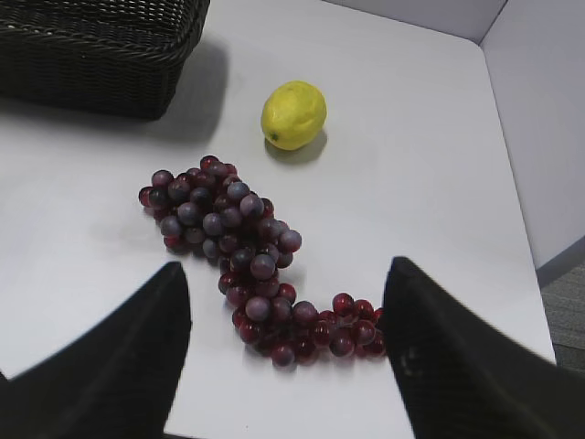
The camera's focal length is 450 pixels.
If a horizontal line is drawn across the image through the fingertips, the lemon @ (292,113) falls above it.
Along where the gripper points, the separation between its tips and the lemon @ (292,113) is 30 cm.
